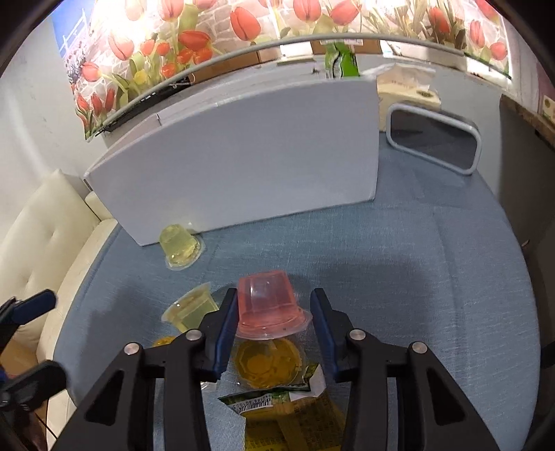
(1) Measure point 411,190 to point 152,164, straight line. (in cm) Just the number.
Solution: 25.3
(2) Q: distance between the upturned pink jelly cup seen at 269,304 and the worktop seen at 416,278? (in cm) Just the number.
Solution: 11.3
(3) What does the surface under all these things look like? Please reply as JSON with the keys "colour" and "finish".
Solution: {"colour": "dark grey", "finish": "smooth and matte"}
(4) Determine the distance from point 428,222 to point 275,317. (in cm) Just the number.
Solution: 16.3
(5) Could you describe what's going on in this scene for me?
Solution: Two dark gripper fingers reach in from the bottom of the view, on either side of a small pink cup. Nearby are a few little green and yellow pots and a gold-coloured packet, all on a dark grey surface. Behind them stands a large pale box, with a tulip-patterned piece in the background.
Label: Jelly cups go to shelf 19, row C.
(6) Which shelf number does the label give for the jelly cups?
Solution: The label says they go to shelf 19.
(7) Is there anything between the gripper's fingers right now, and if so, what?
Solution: A small translucent pink cup
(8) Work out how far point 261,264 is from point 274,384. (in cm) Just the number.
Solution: 9.9
